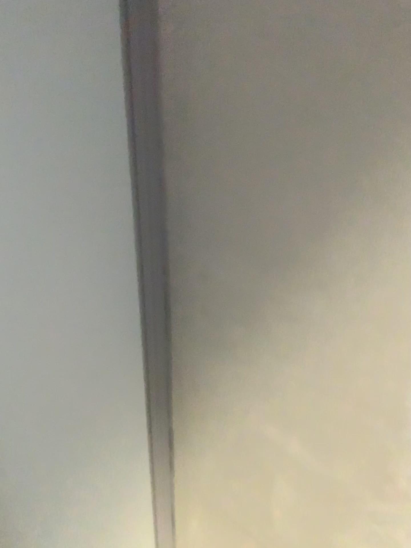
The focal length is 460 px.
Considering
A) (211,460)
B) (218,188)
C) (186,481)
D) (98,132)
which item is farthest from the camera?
(186,481)

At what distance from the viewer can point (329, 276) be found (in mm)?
474

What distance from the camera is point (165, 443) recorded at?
705 millimetres

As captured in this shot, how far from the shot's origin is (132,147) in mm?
476

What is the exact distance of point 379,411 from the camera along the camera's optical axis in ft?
1.60

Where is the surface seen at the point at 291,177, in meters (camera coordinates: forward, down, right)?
(0.47, -0.09, 0.09)

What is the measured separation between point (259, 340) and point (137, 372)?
0.55 ft

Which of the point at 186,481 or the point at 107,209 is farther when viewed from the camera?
the point at 186,481

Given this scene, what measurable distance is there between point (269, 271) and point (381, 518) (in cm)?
32

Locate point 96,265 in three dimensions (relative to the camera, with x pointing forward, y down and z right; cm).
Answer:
(47, 0, -11)

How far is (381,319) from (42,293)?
1.07 feet

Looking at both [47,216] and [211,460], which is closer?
[47,216]

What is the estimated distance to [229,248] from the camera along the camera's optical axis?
0.55 meters

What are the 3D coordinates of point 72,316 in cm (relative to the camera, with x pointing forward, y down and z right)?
(46, 5, -13)

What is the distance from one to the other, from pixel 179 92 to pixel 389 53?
0.23m

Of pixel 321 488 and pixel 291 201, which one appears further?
pixel 321 488

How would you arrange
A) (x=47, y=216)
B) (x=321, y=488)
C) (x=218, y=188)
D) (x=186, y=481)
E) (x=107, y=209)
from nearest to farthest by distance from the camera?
(x=47, y=216)
(x=107, y=209)
(x=218, y=188)
(x=321, y=488)
(x=186, y=481)

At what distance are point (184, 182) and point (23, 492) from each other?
0.38 meters

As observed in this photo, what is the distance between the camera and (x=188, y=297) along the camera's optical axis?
0.62 m

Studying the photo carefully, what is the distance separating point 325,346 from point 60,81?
373 mm

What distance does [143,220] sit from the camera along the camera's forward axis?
517 mm

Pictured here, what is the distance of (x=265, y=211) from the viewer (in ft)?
1.63

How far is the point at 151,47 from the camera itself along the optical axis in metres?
0.47
